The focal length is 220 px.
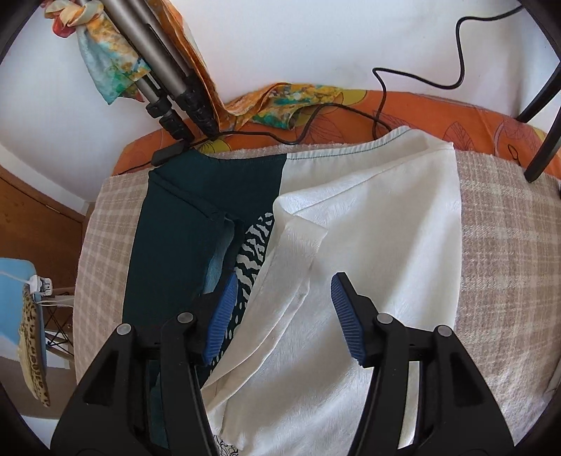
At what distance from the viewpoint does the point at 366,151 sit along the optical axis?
155mm

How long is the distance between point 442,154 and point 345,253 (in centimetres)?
10.6

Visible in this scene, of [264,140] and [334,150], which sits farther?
[264,140]

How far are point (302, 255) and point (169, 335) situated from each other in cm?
9.2

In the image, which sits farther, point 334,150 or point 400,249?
point 334,150

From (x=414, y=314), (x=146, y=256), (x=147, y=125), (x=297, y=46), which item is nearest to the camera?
(x=414, y=314)

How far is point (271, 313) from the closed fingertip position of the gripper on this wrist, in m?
0.023

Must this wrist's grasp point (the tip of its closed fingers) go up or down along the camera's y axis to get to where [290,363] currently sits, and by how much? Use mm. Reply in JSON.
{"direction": "down", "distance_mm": 53}

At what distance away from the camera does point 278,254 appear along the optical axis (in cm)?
14.0

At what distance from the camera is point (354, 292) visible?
91 mm

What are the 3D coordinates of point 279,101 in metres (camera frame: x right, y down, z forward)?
(-0.004, -0.137, 0.219)

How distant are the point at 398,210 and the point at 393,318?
0.074m

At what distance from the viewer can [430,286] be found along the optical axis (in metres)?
0.106

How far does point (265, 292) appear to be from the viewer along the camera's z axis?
137 mm

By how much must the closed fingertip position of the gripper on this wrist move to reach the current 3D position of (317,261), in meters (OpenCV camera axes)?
(0.021, -0.012, 0.004)

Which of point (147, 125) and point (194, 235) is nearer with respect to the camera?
point (194, 235)

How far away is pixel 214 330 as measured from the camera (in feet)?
0.242

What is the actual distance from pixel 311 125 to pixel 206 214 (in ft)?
0.437

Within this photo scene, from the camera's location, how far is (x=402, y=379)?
1.73 inches

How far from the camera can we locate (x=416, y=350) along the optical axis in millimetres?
60

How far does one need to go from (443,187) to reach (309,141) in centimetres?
12.8

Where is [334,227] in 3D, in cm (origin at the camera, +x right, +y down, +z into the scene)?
(3.3, 0.3, 13.4)

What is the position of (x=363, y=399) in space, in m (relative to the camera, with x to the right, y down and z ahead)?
(0.048, 0.106, 0.091)

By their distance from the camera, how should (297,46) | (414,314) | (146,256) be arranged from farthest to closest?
1. (146,256)
2. (297,46)
3. (414,314)

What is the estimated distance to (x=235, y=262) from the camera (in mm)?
159

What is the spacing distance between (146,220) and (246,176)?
126 mm

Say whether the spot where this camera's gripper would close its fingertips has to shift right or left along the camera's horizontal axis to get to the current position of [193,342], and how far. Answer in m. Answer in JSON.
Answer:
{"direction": "left", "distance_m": 0.033}
